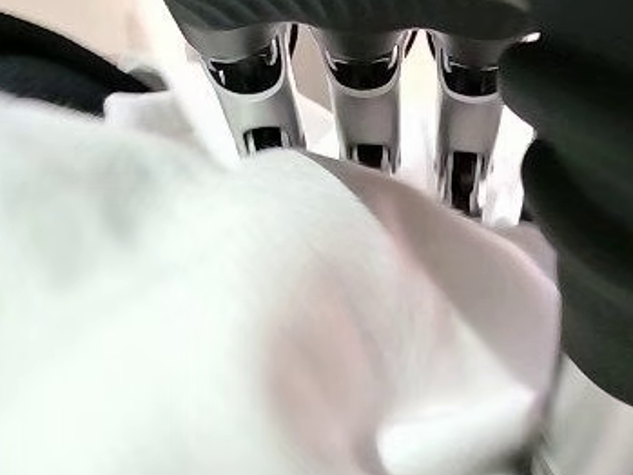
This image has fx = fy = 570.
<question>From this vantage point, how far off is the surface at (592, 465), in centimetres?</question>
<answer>Its depth is about 7.5cm.</answer>
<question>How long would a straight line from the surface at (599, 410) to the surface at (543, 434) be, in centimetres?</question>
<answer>1.6cm or so.</answer>
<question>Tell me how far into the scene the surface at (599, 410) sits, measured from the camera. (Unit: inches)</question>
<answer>2.7in.</answer>
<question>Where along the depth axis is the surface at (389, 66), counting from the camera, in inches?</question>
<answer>Roughly 4.3in from the viewpoint.</answer>
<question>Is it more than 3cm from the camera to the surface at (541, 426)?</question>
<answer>yep</answer>
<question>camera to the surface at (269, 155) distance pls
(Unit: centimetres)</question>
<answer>That's 10.4cm.</answer>
